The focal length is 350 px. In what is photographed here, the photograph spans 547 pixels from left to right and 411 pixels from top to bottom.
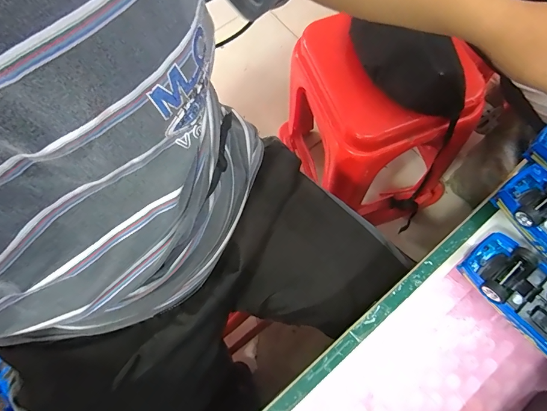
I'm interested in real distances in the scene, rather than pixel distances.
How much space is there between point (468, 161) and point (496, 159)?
0.284ft

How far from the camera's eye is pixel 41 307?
0.979 ft

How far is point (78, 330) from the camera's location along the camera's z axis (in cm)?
38.8

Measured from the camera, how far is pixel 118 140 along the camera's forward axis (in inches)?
9.38

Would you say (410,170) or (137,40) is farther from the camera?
(410,170)

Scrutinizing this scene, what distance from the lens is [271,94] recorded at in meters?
1.195

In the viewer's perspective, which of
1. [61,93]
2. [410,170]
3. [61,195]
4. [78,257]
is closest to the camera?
[61,93]

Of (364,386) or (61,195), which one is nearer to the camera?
(61,195)

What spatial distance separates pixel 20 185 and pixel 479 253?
1.171 ft

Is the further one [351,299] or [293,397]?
[351,299]

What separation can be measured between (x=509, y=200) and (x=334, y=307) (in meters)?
0.255

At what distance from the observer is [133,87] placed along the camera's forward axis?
8.67 inches

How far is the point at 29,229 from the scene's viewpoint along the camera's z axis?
24.6cm

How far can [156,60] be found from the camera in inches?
8.73

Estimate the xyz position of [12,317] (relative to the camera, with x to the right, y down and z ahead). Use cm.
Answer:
(-20.1, 8.7, 29.1)

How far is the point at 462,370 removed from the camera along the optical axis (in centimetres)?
29.0

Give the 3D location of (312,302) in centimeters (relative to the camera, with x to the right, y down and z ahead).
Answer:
(5.4, 13.2, 47.4)

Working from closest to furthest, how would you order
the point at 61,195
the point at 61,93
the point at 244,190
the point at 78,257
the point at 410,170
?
the point at 61,93, the point at 61,195, the point at 78,257, the point at 244,190, the point at 410,170

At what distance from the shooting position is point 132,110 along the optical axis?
0.228 m

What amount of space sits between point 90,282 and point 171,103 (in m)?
0.165

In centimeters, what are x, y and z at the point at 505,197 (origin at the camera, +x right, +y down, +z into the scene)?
(21.3, -0.7, 29.9)

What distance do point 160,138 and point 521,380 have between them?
36.0cm

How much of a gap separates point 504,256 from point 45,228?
373mm
